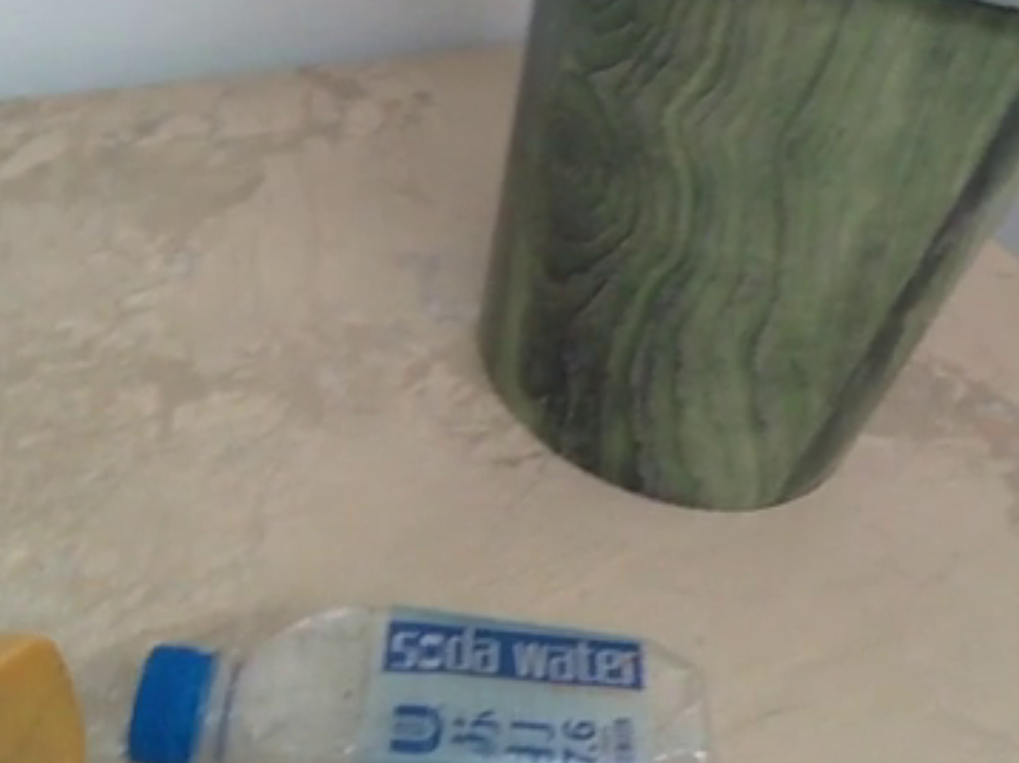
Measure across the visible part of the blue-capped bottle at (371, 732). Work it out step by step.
Actual span ≈ 15.9 cm
Edges: (132, 721), (709, 748)
Span in pixels = √((709 − 132)² + (748 − 721)²) = 578 px
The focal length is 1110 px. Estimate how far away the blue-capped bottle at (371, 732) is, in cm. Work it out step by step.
Distance from the camera = focal length × actual span / span in pixels = 1110 × 15.9 / 578 = 30.5 cm
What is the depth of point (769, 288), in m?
0.388
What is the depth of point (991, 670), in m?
0.435
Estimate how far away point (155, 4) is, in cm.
61.3
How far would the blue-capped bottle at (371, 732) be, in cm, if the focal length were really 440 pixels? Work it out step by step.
Distance from the camera = focal length × actual span / span in pixels = 440 × 15.9 / 578 = 12.1 cm
